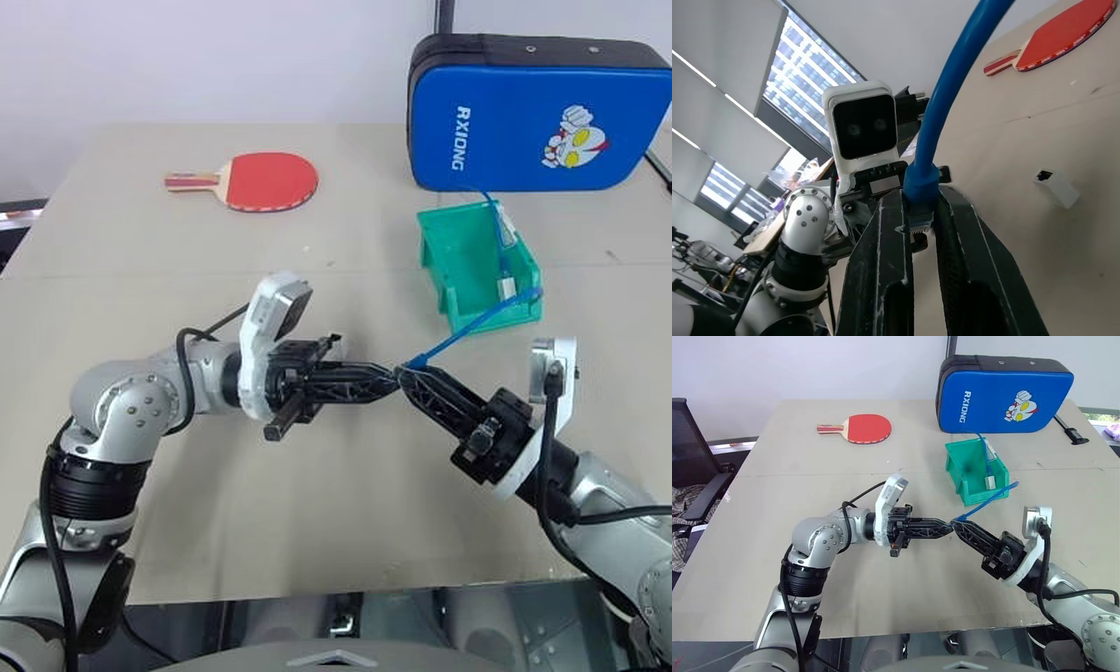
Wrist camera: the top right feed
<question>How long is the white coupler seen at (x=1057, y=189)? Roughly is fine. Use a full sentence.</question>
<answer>At full length, the white coupler seen at (x=1057, y=189) measures close to 4cm.</answer>
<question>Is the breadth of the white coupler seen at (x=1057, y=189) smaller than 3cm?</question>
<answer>Yes.</answer>
